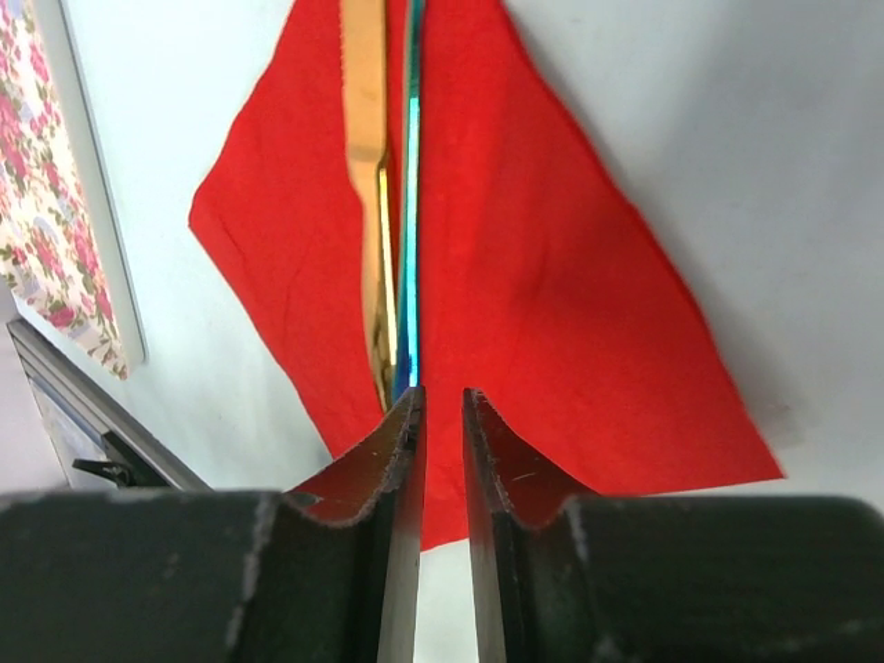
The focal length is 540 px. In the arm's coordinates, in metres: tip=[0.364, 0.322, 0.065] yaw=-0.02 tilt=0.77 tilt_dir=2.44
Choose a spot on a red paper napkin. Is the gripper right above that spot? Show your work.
Red paper napkin: pixel (553, 276)
Spot straight below the gripper: (523, 341)
Error right in the image ≈ 0.009 m
Error up in the image ≈ 0.025 m
Image right, in the arm's axes = (cos(yaw), sin(yaw)) = (cos(-0.02), sin(-0.02)) = (1.000, -0.020)
Image up, in the arm's axes = (-sin(yaw), cos(yaw)) = (0.020, 1.000)
Move = error right * image right + error up * image up = 0.009 * (1.000, -0.020) + 0.025 * (0.020, 1.000) = (0.009, 0.025) m
Goal = tip + move = (0.364, 0.322) + (0.009, 0.025) = (0.373, 0.347) m
Length of the move = sqrt(0.009^2 + 0.025^2) = 0.027 m
Lined up (within 0.02 m)? 0.027 >= 0.02, so no
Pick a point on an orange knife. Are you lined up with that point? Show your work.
Orange knife: pixel (366, 181)
Spot straight below the gripper: (523, 341)
Error right in the image ≈ -0.062 m
Error up in the image ≈ 0.048 m
Image right, in the arm's axes = (cos(yaw), sin(yaw)) = (cos(-0.02), sin(-0.02)) = (1.000, -0.020)
Image up, in the arm's axes = (-sin(yaw), cos(yaw)) = (0.020, 1.000)
Move = error right * image right + error up * image up = -0.062 * (1.000, -0.020) + 0.048 * (0.020, 1.000) = (-0.061, 0.049) m
Goal = tip + move = (0.364, 0.322) + (-0.061, 0.049) = (0.303, 0.371) m
Length of the move = sqrt((-0.061)^2 + 0.049^2) = 0.078 m
Lined up (within 0.02 m)? 0.078 >= 0.02, so no
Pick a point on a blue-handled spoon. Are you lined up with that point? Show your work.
Blue-handled spoon: pixel (412, 207)
Spot straight below the gripper: (523, 341)
Error right in the image ≈ -0.044 m
Error up in the image ≈ 0.040 m
Image right, in the arm's axes = (cos(yaw), sin(yaw)) = (cos(-0.02), sin(-0.02)) = (1.000, -0.020)
Image up, in the arm's axes = (-sin(yaw), cos(yaw)) = (0.020, 1.000)
Move = error right * image right + error up * image up = -0.044 * (1.000, -0.020) + 0.040 * (0.020, 1.000) = (-0.043, 0.041) m
Goal = tip + move = (0.364, 0.322) + (-0.043, 0.041) = (0.321, 0.363) m
Length of the move = sqrt((-0.043)^2 + 0.041^2) = 0.059 m
Lined up (within 0.02 m)? 0.059 >= 0.02, so no
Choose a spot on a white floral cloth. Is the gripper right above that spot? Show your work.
White floral cloth: pixel (35, 181)
Spot straight below the gripper: (523, 341)
Error right in the image ≈ -0.391 m
Error up in the image ≈ 0.019 m
Image right, in the arm's axes = (cos(yaw), sin(yaw)) = (cos(-0.02), sin(-0.02)) = (1.000, -0.020)
Image up, in the arm's axes = (-sin(yaw), cos(yaw)) = (0.020, 1.000)
Move = error right * image right + error up * image up = -0.391 * (1.000, -0.020) + 0.019 * (0.020, 1.000) = (-0.391, 0.027) m
Goal = tip + move = (0.364, 0.322) + (-0.391, 0.027) = (-0.027, 0.349) m
Length of the move = sqrt((-0.391)^2 + 0.027^2) = 0.392 m
Lined up (within 0.02 m)? 0.392 >= 0.02, so no
